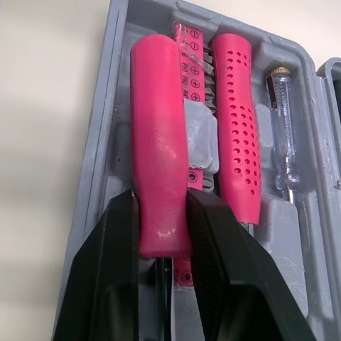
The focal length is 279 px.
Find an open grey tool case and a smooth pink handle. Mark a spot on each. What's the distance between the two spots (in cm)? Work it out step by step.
Open grey tool case: at (102, 121), depth ≈ 10.6 cm
Smooth pink handle: at (157, 142), depth ≈ 9.4 cm
Difference in the image plane ≈ 2.2 cm
Depth difference = 10.6 − 9.4 = 1.2 cm
Straight-line distance = √(difference in the image plane² + depth difference²) = √(2.2² + 1.2²) = 2.5 cm
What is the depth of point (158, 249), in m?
0.08
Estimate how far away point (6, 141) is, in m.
0.12
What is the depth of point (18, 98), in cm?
12.3
